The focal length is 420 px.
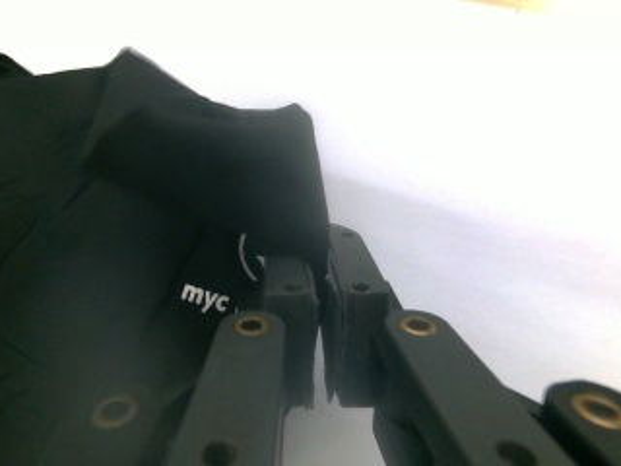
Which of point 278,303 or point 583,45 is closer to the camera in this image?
point 278,303

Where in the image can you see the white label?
(206,294)

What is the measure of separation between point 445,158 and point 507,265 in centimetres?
5.9

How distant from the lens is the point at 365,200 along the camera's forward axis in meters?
0.185

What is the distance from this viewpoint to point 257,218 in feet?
0.409

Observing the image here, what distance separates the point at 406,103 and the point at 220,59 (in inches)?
4.54

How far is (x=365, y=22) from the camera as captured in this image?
0.274 meters

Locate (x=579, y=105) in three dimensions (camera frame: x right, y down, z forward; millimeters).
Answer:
(132, -63, 220)

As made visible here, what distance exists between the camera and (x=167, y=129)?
0.150 metres

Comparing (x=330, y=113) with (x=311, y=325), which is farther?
(x=330, y=113)

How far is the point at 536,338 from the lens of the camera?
14.8cm

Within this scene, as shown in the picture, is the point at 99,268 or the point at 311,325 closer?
the point at 311,325

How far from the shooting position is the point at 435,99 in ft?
0.740

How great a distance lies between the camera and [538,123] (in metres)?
0.213

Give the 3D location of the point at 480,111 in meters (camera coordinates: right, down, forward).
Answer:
(0.084, -0.061, 0.219)

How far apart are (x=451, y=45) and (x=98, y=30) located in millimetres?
232

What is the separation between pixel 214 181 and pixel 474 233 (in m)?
0.104

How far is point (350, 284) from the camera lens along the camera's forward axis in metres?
0.082
